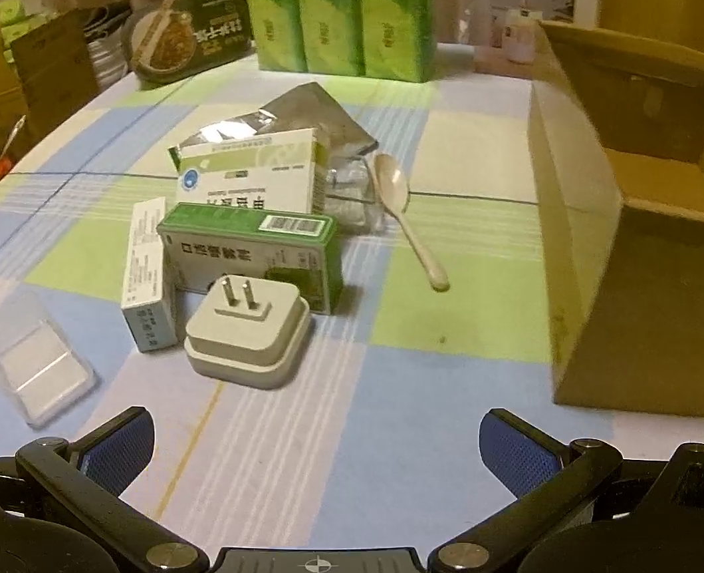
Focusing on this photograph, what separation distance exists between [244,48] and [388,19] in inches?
10.72

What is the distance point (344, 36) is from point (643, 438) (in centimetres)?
56.8

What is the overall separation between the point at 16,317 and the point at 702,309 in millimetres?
440

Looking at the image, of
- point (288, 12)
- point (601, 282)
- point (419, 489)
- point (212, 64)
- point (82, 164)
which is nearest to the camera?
point (601, 282)

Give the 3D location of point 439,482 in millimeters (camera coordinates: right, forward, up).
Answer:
(43, 227, -94)

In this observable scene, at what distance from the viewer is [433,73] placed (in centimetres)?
62.2

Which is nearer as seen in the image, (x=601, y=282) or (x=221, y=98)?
(x=601, y=282)

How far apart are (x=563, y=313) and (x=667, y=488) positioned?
0.206m

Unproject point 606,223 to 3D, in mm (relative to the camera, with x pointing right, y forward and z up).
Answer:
(107, 188, 26)

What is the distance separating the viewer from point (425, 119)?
1.708ft

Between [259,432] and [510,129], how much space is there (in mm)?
412

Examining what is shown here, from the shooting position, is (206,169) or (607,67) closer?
(206,169)

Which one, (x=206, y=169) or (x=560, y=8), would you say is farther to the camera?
(x=560, y=8)

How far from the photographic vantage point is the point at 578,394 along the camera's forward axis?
0.806 ft

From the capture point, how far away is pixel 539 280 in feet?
1.085

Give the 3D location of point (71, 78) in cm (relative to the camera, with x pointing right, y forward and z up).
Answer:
(-81.1, 120.4, 61.6)

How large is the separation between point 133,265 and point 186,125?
30.9 centimetres

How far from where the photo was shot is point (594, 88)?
42.7 cm

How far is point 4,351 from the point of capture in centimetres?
29.4

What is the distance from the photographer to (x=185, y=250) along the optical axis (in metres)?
0.308

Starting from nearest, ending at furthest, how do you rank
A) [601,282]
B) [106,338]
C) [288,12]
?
[601,282], [106,338], [288,12]

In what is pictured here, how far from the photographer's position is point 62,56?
1146 millimetres

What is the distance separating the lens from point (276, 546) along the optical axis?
203mm
